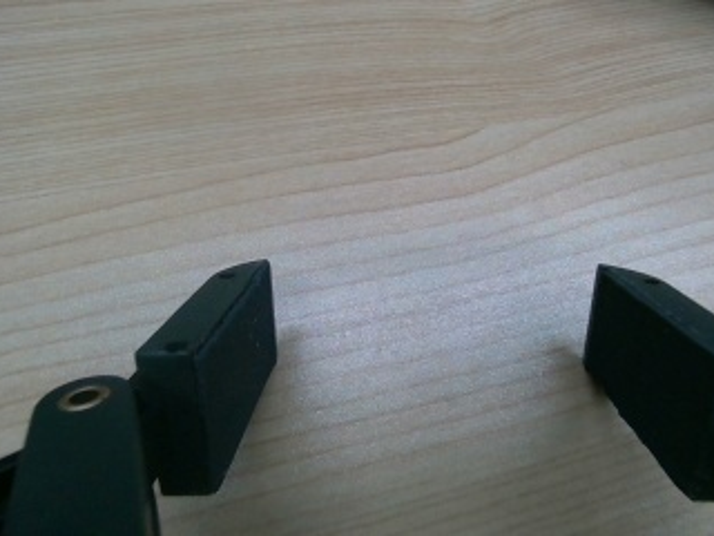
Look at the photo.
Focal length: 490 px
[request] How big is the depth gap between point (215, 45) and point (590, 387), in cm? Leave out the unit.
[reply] 5.9
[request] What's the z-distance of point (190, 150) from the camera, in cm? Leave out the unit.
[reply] 13.7
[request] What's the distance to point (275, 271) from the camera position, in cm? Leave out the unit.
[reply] 11.7
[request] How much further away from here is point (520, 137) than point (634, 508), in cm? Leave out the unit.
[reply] 4.7
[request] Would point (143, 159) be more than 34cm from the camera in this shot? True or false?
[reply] False
